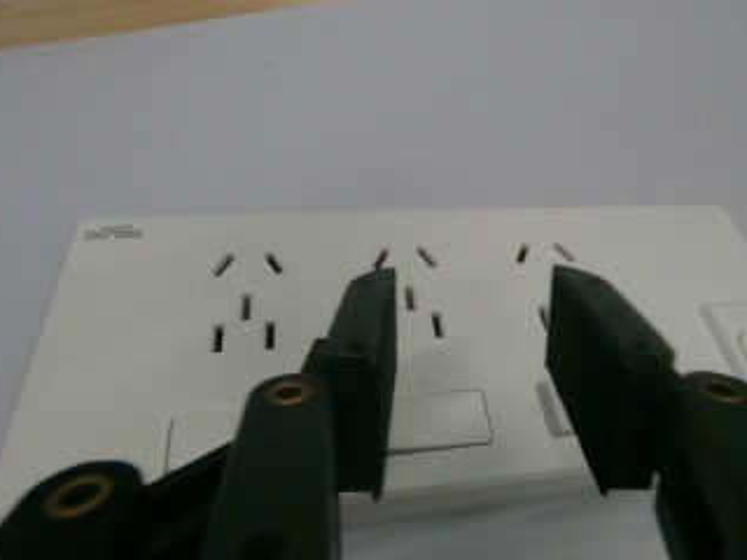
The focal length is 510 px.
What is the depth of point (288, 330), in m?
0.13
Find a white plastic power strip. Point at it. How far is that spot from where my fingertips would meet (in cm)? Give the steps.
Where the fingertips would meet: at (468, 309), depth ≈ 11.2 cm
White plastic power strip: at (197, 297), depth ≈ 13.2 cm
Forward = object depth − fingertip depth = 13.2 − 11.2 = 2.0 cm
Right of the fingertips ≈ -6.9 cm
Down from the fingertips ≈ -0.2 cm
Total distance = √(forward² + right² + down²) = √(2.0² + (-6.9)² + (-0.2)²) = 7.2 cm
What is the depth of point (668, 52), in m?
0.30
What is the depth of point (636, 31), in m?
0.31
